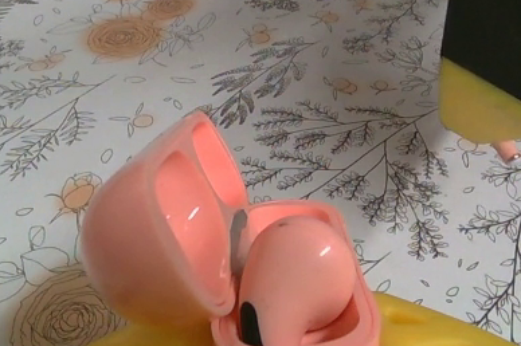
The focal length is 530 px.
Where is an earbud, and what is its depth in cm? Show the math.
Location: (298, 280)
Edge pixels: (241, 275), (353, 293)
Apparent span = sqrt((353 - 241)^2 + (293 - 275)^2) = 113 px
Real span ≈ 1.4 cm
Distance from the camera = focal length * real span / apparent span = 530 * 1.4 / 113 = 6.6 cm
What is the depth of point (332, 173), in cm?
22.1
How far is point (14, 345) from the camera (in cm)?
16.2
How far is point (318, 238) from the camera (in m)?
0.066
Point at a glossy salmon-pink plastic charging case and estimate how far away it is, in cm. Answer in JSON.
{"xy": [161, 227], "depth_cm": 5.5}
